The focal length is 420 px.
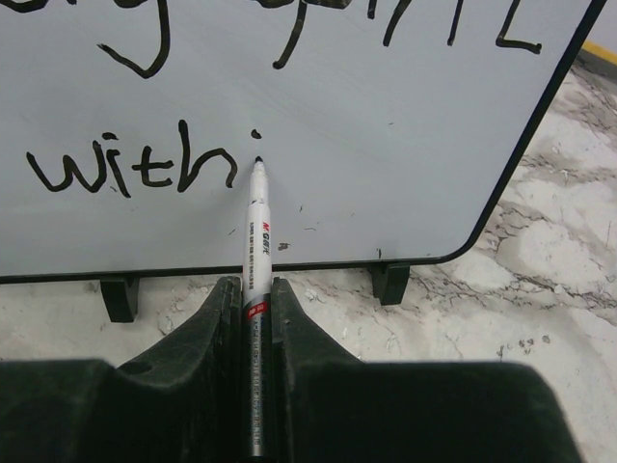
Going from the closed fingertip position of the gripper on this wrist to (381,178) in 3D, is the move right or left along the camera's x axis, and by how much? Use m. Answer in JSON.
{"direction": "right", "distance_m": 0.054}

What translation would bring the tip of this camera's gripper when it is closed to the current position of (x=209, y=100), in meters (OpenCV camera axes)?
(-0.022, -0.073, 0.020)

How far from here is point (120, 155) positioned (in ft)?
0.579

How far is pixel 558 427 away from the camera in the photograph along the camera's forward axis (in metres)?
0.035

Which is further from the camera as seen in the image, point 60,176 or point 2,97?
point 60,176

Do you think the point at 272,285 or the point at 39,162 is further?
the point at 39,162

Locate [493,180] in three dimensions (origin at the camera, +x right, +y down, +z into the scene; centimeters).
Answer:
(9.6, -2.6, 22.6)

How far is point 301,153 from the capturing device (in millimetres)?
194

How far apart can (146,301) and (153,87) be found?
136 millimetres

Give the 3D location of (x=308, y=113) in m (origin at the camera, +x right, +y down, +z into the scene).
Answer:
(0.000, -0.051, 0.181)

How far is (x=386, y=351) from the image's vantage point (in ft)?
0.881

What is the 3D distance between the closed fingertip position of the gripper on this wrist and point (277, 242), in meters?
0.083

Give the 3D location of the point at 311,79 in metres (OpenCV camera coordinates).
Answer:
(0.001, -0.062, 0.171)

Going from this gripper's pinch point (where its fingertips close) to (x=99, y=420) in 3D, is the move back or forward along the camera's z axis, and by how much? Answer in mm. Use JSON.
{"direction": "back", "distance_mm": 117}

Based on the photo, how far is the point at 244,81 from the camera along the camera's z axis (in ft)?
0.544

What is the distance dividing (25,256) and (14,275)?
0.017m

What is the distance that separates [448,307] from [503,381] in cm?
26.2

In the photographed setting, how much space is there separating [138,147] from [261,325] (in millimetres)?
116

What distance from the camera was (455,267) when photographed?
0.963 feet

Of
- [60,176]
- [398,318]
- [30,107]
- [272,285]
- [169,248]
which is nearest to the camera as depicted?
[272,285]

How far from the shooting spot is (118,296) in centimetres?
21.5

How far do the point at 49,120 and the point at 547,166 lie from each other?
33.1cm

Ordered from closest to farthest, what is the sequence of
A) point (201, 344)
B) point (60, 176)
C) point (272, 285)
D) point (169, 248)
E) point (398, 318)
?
point (201, 344) → point (272, 285) → point (60, 176) → point (169, 248) → point (398, 318)

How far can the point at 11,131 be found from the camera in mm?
159

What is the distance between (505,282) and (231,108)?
22.6cm

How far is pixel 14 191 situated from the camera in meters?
0.177

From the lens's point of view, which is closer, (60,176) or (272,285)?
(272,285)
